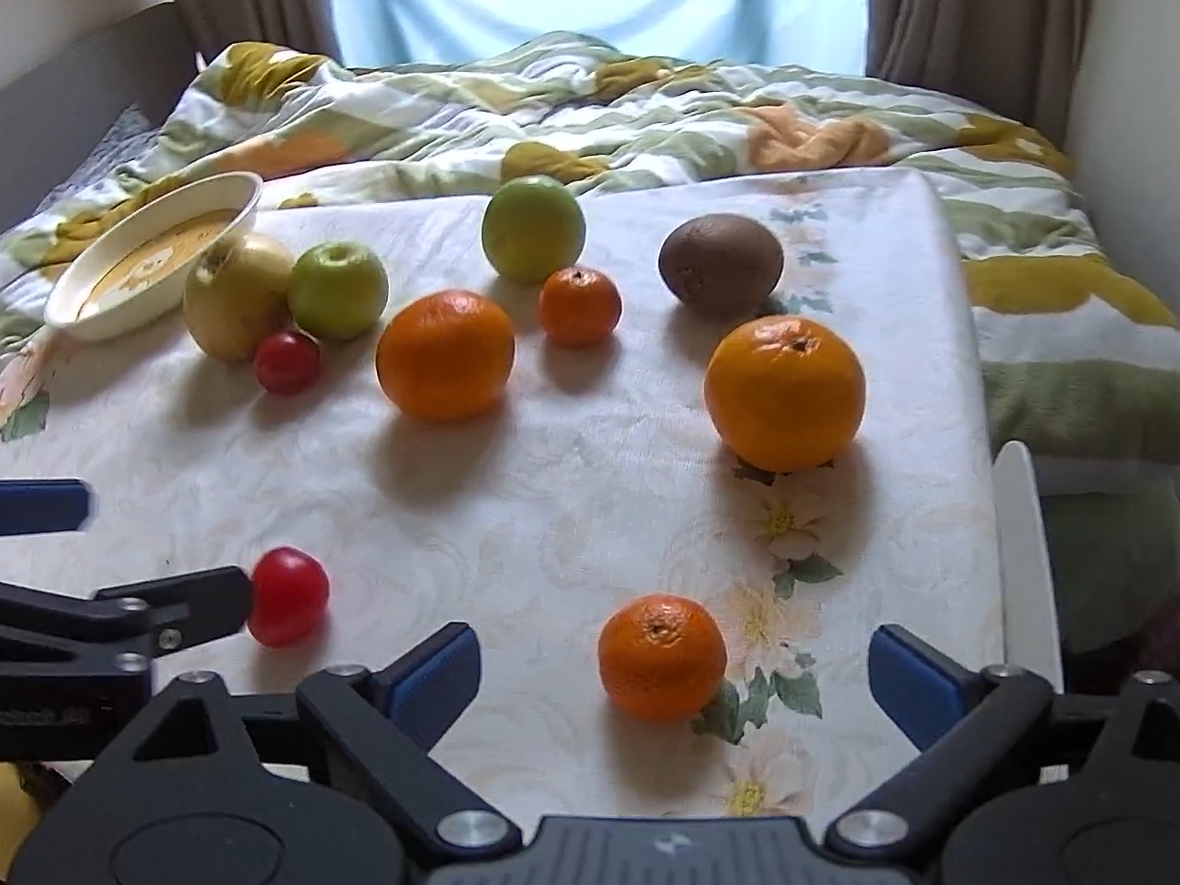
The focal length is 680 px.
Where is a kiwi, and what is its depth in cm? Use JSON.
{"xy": [718, 262], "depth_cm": 27.9}
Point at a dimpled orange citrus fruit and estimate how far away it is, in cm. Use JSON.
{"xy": [785, 386], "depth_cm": 21.7}
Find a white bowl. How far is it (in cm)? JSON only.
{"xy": [223, 193], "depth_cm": 41.6}
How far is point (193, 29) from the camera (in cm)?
112.2
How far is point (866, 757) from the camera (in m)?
0.167
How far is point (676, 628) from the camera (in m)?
0.172
